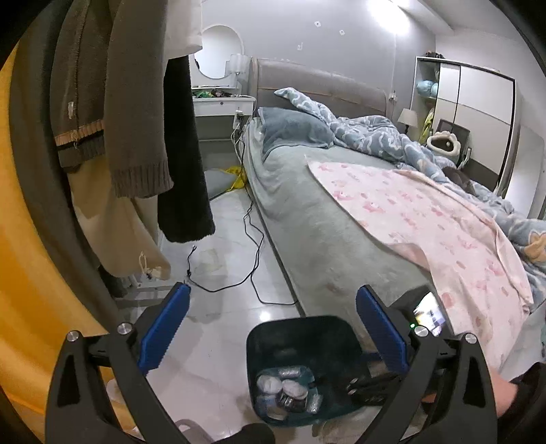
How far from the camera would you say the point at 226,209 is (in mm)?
1280

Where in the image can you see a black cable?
[254,269]

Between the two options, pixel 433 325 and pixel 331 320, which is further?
pixel 331 320

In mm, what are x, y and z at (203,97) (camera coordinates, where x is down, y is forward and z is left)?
(-1004, 1353, 529)

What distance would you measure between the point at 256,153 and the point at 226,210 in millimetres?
386

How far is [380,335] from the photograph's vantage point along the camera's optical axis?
0.248 ft

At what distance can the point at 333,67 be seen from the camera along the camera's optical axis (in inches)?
62.47

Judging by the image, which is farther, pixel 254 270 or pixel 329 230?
pixel 254 270

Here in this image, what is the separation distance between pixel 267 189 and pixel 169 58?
0.73 meters

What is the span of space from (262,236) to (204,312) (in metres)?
0.51

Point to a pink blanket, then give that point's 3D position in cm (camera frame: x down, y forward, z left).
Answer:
(426, 222), at (-1.0, 45.1, -41.5)

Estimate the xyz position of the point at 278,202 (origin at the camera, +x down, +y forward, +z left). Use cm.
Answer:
(-9.6, 83.7, -3.0)

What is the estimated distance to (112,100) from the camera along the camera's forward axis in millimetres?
170

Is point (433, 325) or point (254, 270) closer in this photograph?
point (433, 325)

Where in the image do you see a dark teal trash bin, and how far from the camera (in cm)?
(273,341), 42.7 cm

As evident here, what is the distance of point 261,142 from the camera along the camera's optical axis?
112.6cm

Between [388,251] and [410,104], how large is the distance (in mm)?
2844

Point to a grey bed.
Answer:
[324,222]

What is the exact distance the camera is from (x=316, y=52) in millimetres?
1477

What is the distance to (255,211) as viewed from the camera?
1277mm

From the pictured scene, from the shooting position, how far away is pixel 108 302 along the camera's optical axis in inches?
16.64
